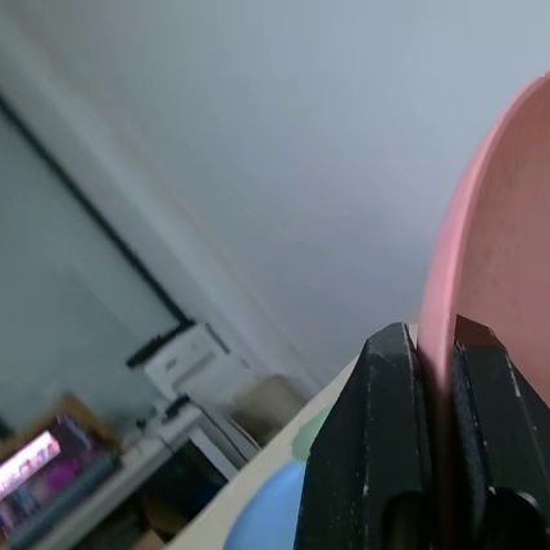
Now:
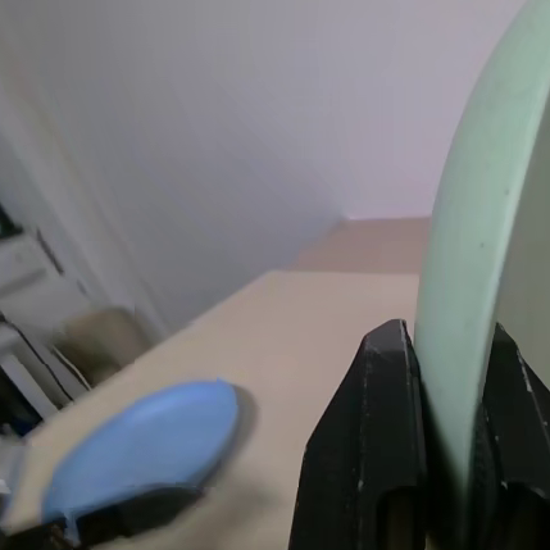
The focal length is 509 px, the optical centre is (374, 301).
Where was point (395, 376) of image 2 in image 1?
on the gripper
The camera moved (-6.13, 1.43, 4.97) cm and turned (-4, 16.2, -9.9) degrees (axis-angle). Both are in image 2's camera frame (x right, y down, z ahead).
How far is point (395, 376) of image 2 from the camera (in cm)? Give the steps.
Match in image 1: it moves with the camera, so can't triangulate
Depth: about 6.8 cm
